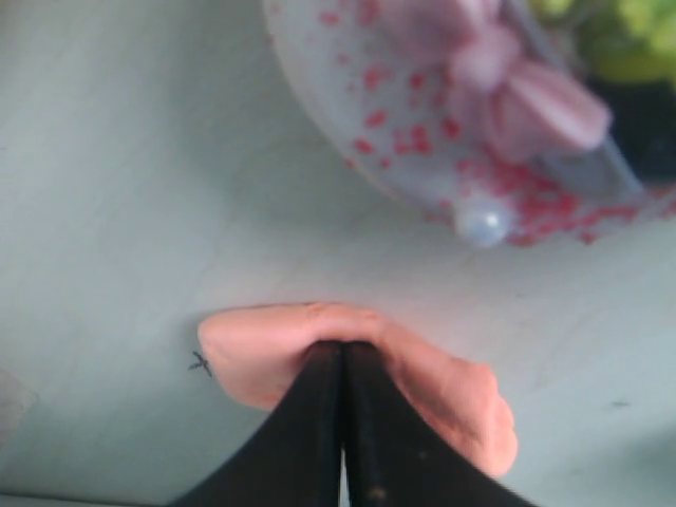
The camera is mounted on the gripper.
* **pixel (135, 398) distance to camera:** 0.136 m
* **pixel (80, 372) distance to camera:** 0.132 m
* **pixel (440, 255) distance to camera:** 0.099 m
